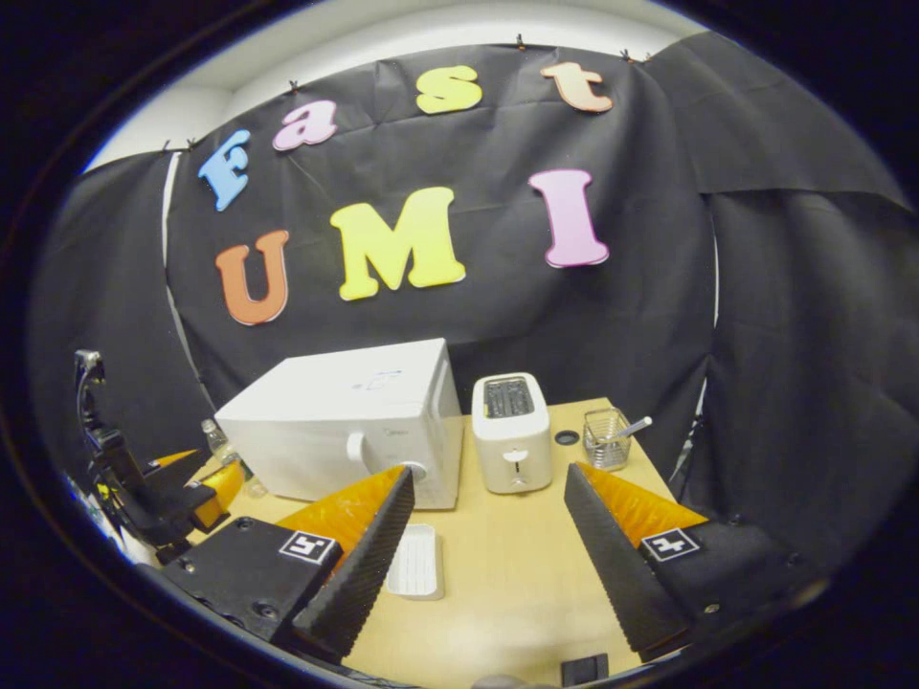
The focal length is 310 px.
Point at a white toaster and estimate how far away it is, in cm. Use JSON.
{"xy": [509, 417], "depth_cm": 48.3}
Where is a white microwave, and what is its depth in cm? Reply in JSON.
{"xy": [347, 412], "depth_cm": 38.5}
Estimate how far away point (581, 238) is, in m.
0.717
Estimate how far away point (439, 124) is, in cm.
63.4
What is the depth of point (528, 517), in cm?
42.6
